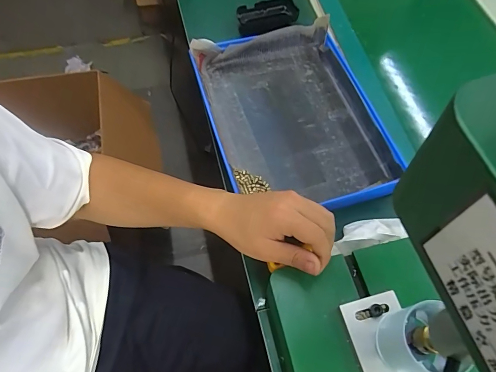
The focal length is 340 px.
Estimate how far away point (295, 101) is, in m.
0.48
